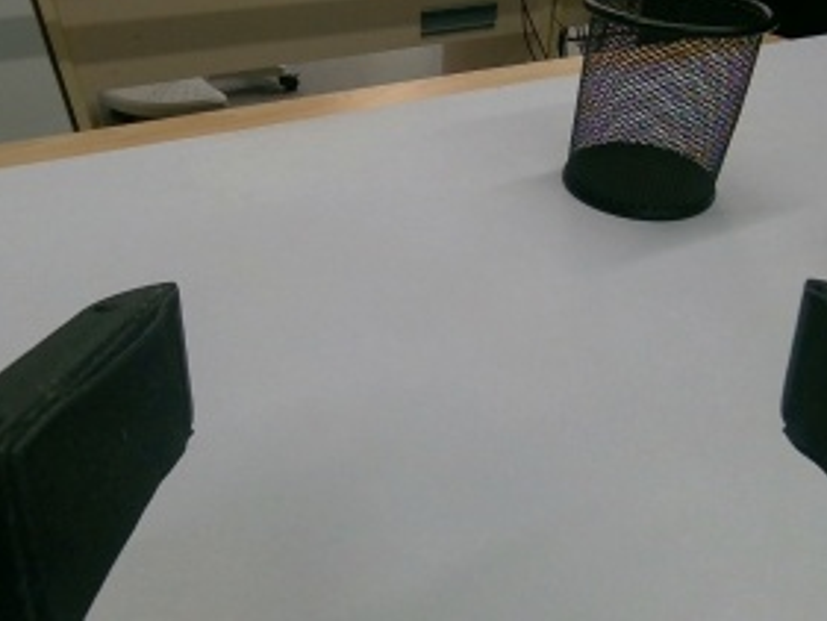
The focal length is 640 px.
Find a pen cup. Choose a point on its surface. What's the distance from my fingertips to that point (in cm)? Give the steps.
Where the fingertips would meet: pixel (470, 310), depth ≈ 11.4 cm
Pen cup: pixel (678, 36), depth ≈ 27.9 cm
Forward = object depth - fingertip depth = 27.9 - 11.4 = 16.5 cm
Right of the fingertips ≈ 10.5 cm
Down from the fingertips ≈ -10.9 cm
Total distance = √(forward² + right² + down²) = √(16.5² + 10.5² + (-10.9)²) = 22.4 cm
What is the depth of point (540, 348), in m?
0.252
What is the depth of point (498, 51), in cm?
169.4
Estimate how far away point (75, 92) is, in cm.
130.5
